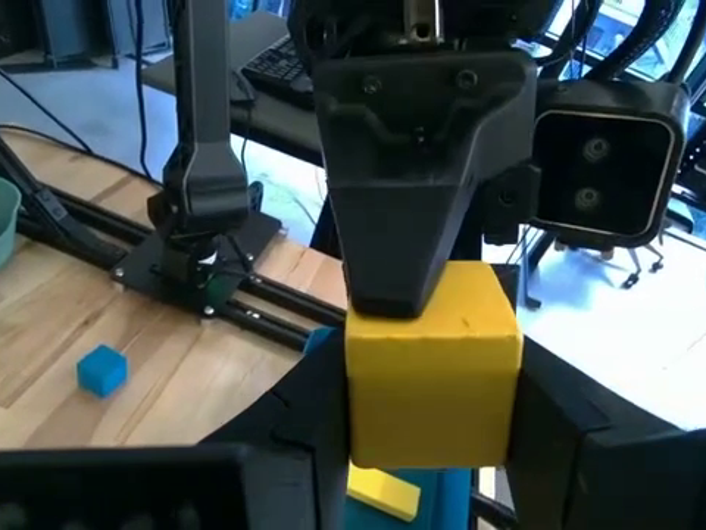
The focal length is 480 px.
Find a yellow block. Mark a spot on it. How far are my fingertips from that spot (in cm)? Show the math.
Where the fingertips would meet: at (418, 347), depth: about 10.9 cm
Yellow block: at (433, 365), depth: about 8.1 cm
Forward = object depth - fingertip depth = 8.1 - 10.9 = -2.8 cm
Right of the fingertips: about 0.0 cm
Down from the fingertips: about -0.2 cm
Total distance = sqrt(forward^2 + right^2 + down^2) = sqrt((-2.8)^2 + 0.0^2 + (-0.2)^2) = 2.8 cm
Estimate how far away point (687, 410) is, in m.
2.187
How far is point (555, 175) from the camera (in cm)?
17.0
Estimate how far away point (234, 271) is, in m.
0.566
